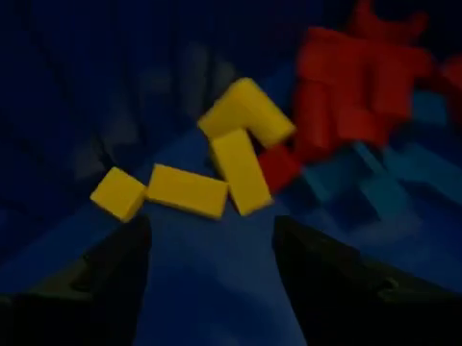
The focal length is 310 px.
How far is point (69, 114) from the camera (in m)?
0.16
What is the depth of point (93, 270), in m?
0.07
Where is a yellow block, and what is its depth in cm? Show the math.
Position in the image: (212, 178)
Edges: (150, 181), (225, 201)
Size in pixels = sqrt((225 - 150)^2 + (201 - 181)^2) = 78 px
Real size ≈ 6.2 cm
Distance = focal length * real size / size in pixels = 310 * 6.2 / 78 = 24.6 cm
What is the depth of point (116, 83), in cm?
16.7
